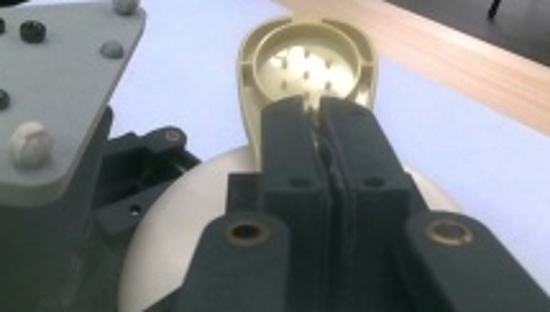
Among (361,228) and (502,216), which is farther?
(502,216)

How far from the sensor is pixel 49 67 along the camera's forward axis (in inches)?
3.48

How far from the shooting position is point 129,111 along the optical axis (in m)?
0.34

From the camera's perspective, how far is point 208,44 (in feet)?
1.29

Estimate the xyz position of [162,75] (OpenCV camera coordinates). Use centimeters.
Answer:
(-7.5, -5.4, 36.4)

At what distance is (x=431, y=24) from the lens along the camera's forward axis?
44.9 centimetres

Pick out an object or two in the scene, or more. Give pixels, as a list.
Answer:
- yellowish flip lid (310, 67)

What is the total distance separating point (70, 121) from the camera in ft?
0.26

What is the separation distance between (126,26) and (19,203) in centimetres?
4.8

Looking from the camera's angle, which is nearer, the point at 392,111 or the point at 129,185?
the point at 129,185

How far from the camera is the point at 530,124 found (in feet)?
1.18

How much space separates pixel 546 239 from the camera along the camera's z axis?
26.1 cm

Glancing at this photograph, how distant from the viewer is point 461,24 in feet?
5.77

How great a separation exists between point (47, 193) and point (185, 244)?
0.110 feet

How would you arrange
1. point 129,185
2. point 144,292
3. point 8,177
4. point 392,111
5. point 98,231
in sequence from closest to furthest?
point 8,177
point 144,292
point 98,231
point 129,185
point 392,111

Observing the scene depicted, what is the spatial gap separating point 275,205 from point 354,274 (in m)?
0.01

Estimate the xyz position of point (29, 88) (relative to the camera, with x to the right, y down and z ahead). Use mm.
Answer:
(-37, -10, 82)
